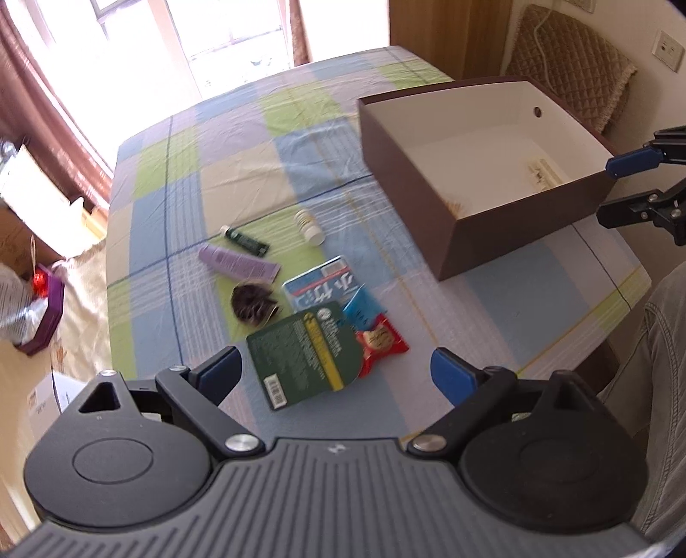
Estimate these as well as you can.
In this image, the depth of the dark green packet @ (307, 354) is roughly 31.7 cm.
The range from the camera to the purple tube @ (238, 263) is 40.2 cm.
The photo places the red snack wrapper @ (382, 341) at a depth of 32.1 cm.
The estimated depth of the blue-and-white pack @ (320, 286) from the camera is 36.0 cm.
Depth-wise, the small dark green tube @ (245, 241) exceeds the brown box @ (493, 238) by 10.2 cm.
Measured from the camera, the checked tablecloth @ (180, 180) is 52.3 cm away.
Depth-wise, of the dark scrunchie @ (251, 303) and the surface at (81, 235), the nearer is the dark scrunchie @ (251, 303).
